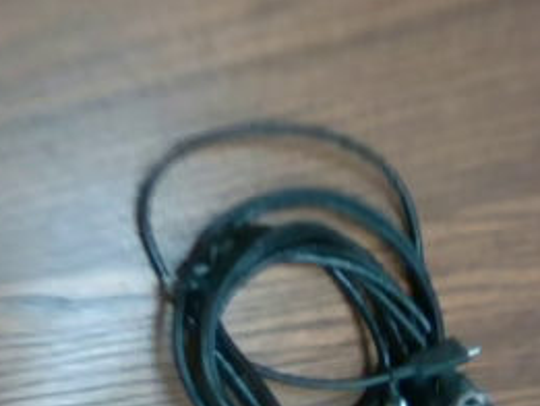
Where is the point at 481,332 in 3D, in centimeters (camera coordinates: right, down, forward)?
(9.8, 6.2, 34.9)

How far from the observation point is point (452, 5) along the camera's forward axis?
39.1 cm

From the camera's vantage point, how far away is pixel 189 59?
322mm

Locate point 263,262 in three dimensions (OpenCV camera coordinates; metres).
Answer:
(-0.004, 0.026, 0.299)

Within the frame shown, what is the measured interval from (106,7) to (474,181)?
20.4 cm

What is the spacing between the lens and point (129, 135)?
0.989 feet

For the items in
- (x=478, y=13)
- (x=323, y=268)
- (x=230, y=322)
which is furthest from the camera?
(x=478, y=13)

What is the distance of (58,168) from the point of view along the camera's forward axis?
28.5cm

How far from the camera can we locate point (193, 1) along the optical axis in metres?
0.331

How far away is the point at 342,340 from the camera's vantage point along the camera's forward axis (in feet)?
1.049

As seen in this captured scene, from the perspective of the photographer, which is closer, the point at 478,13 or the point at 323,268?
the point at 323,268

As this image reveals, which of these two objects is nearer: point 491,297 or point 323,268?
point 323,268

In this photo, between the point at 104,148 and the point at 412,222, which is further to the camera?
the point at 412,222

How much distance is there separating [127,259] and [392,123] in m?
0.154

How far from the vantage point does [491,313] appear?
1.161ft

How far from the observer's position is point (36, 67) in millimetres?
292

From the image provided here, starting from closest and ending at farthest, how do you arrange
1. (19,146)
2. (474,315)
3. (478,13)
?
(19,146), (474,315), (478,13)

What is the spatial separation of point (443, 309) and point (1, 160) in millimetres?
218

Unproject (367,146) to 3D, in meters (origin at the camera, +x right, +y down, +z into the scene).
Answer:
(0.046, -0.028, 0.349)

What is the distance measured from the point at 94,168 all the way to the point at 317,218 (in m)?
0.108

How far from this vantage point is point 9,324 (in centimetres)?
26.2

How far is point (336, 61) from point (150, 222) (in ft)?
0.428

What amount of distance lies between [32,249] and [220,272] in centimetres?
8.1
